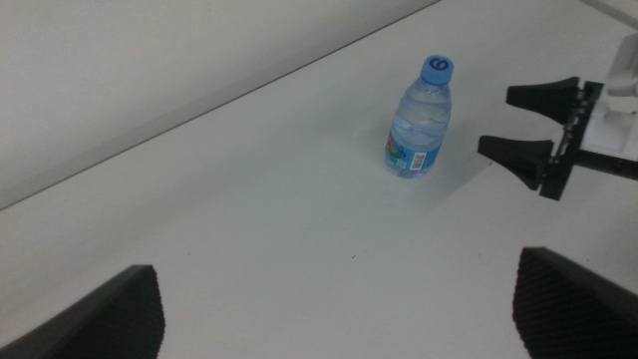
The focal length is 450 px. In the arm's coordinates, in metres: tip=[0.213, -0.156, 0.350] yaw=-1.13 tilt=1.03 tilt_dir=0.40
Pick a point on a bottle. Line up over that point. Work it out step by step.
Bottle: at (419, 120)
Going straight down, the gripper lands: below the image
Offset right in the image ≈ 0.125 m
Offset up in the image ≈ 0.305 m
Image right, in the arm's axes = (cos(yaw), sin(yaw)) = (cos(-1.13), sin(-1.13)) = (0.427, -0.904)
Image up, in the arm's axes = (-sin(yaw), cos(yaw)) = (0.904, 0.427)
Move = offset right · image right + offset up · image up = 0.125 · (0.427, -0.904) + 0.305 · (0.904, 0.427) = (0.329, 0.017) m
New position = tip + move = (0.213, -0.156) + (0.329, 0.017) = (0.542, -0.139) m
Distance to move = √(0.329² + 0.017²) = 0.329 m
Lined up already (within 0.02 m)? 0.329 ≥ 0.02, so no
